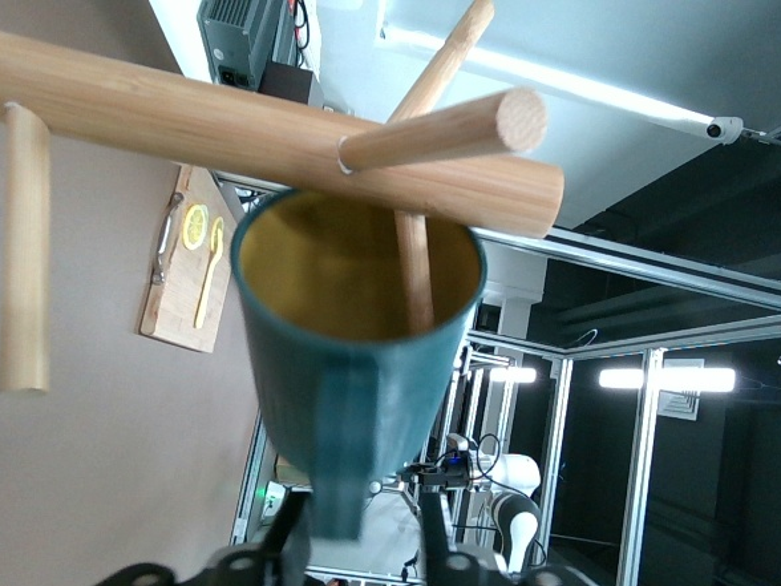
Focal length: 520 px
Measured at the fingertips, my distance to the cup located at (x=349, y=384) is 6.6 cm.
